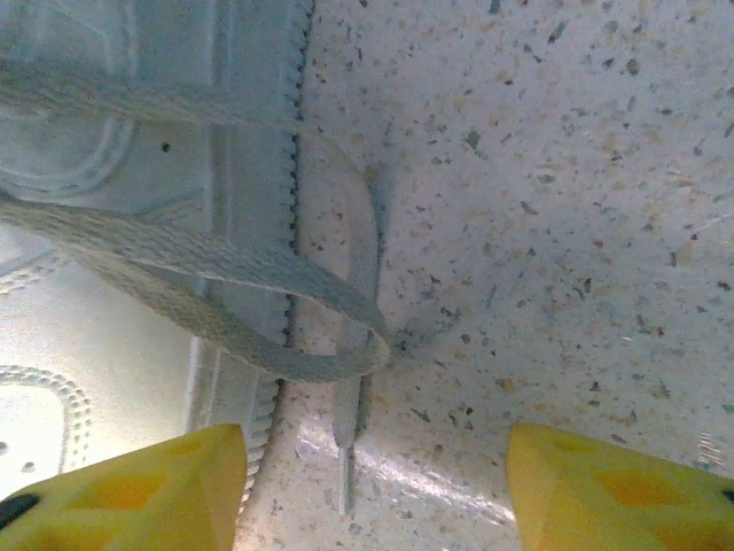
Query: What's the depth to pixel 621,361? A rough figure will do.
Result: 0.09 metres
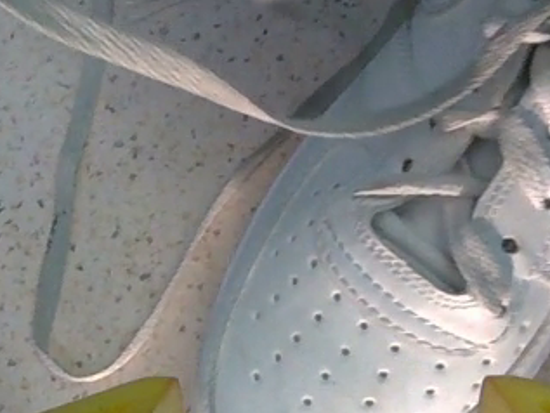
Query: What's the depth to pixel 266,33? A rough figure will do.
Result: 0.26 metres
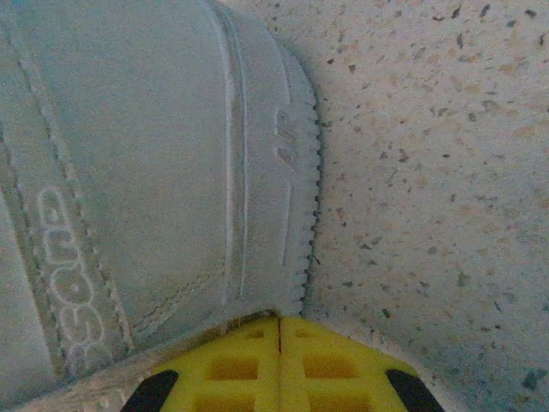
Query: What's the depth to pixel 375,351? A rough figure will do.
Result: 0.07 metres
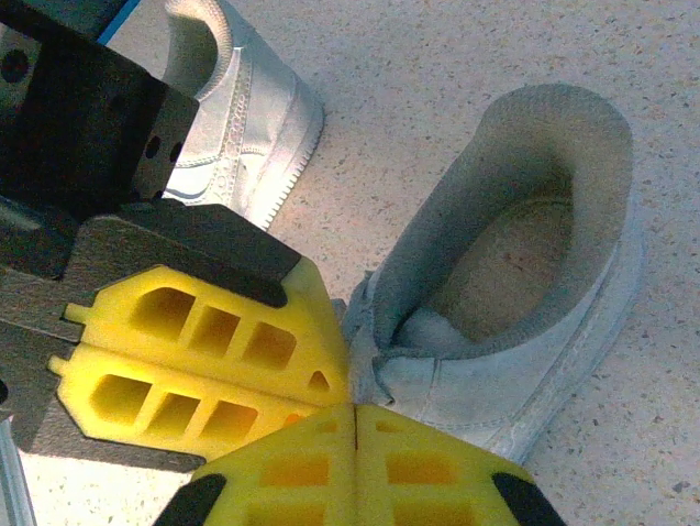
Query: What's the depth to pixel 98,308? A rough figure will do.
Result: 0.08 metres
